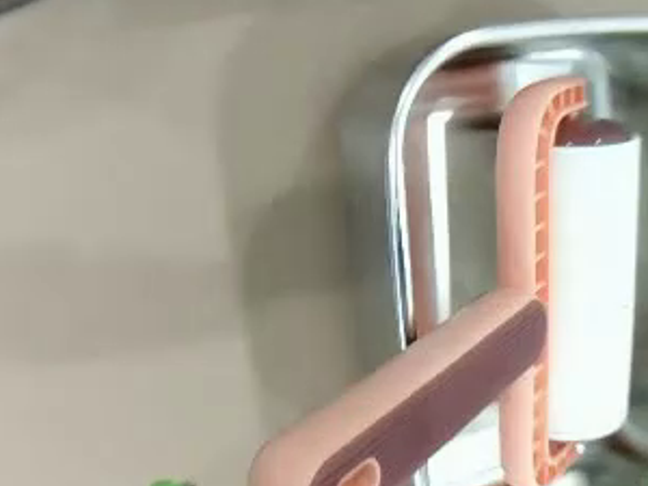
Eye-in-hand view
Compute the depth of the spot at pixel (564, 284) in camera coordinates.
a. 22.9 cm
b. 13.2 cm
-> a.
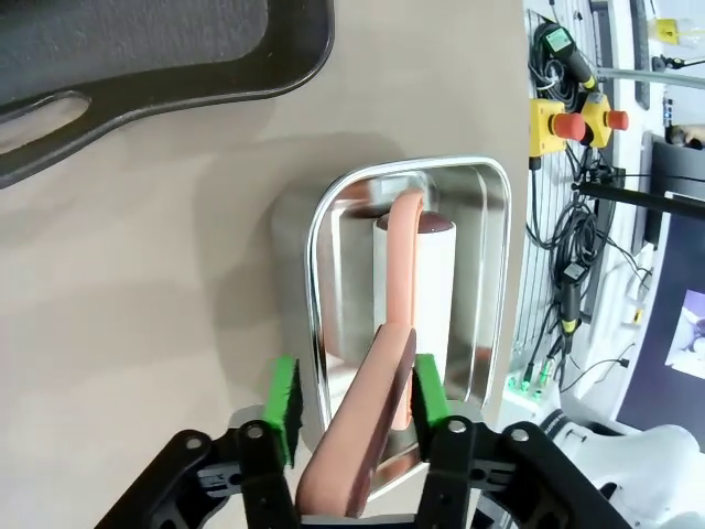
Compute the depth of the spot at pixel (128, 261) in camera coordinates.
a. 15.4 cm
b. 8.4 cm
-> a.
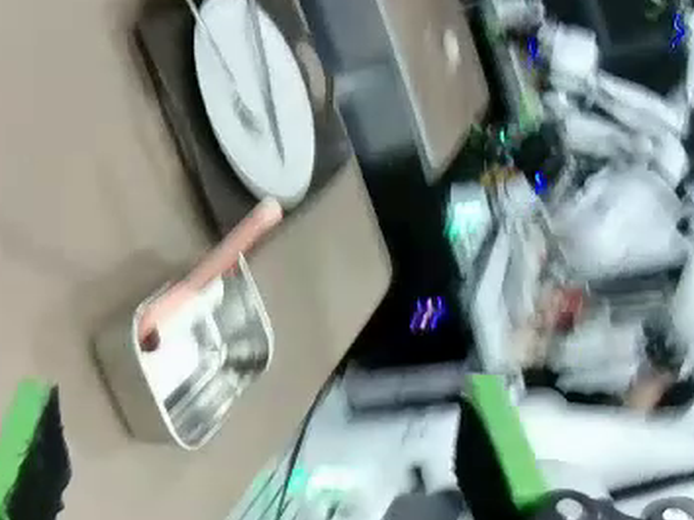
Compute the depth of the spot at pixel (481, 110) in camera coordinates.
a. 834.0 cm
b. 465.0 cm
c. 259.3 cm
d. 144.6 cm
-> c.
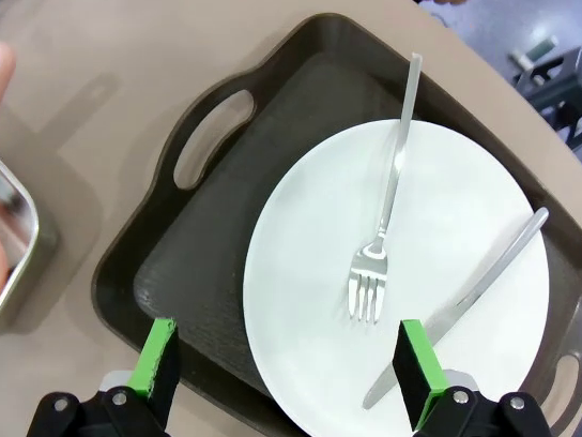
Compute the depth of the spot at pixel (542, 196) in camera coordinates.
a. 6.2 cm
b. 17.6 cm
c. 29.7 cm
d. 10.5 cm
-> c.
